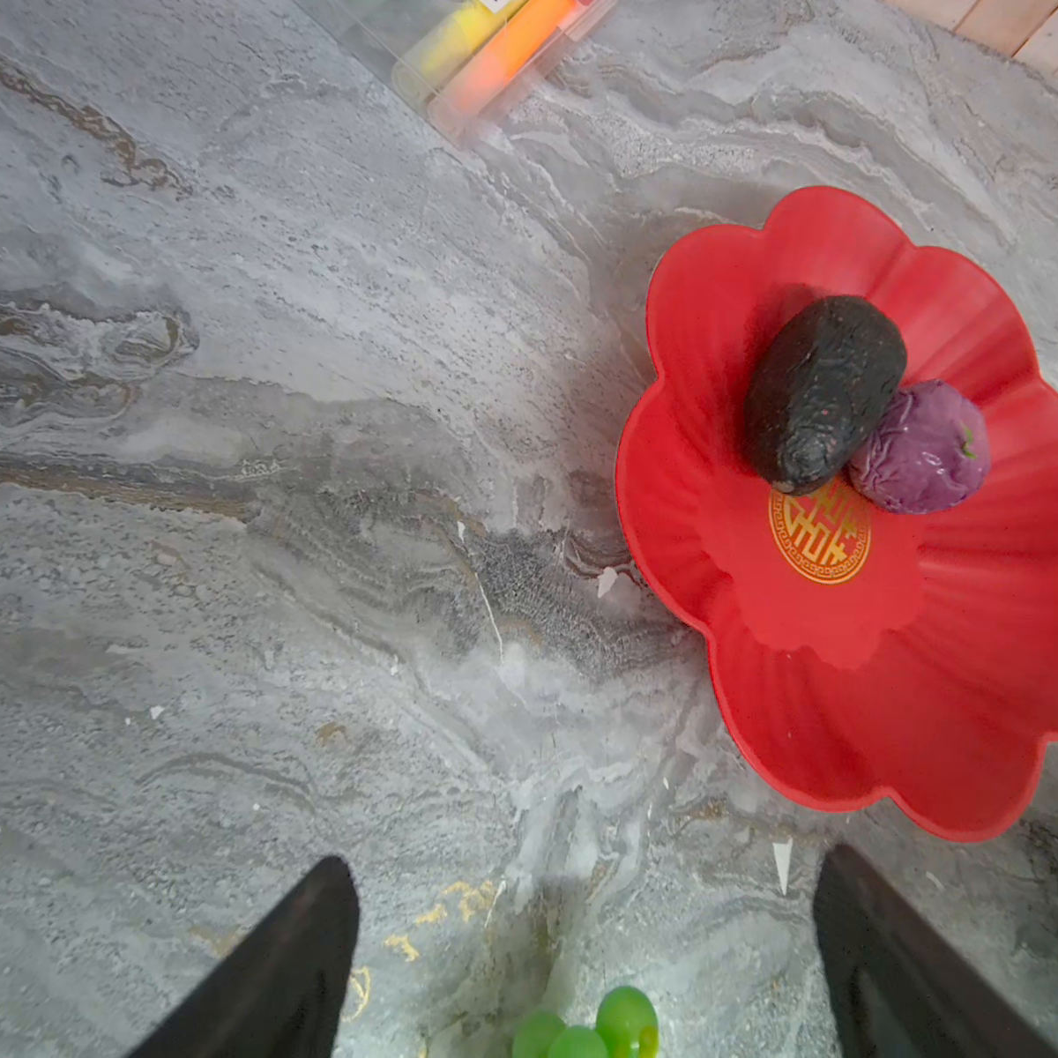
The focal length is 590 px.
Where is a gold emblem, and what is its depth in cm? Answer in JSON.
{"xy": [819, 540], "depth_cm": 28.0}
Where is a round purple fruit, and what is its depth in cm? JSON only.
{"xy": [920, 448], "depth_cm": 24.9}
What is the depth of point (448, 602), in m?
0.220
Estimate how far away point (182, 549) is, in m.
0.195
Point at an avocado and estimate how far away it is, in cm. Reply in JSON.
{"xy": [824, 404], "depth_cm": 23.3}
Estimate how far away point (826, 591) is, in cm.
27.6
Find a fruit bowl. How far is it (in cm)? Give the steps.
Pixel: (900, 761)
Edges: (711, 226), (1029, 803)
Size in the image = √((1029 − 711)² + (803 − 226)²) = 659 px
Actual size ≈ 24.4 cm
Distance from the camera = focal length × actual size / size in the image = 590 × 24.4 / 659 = 21.8 cm
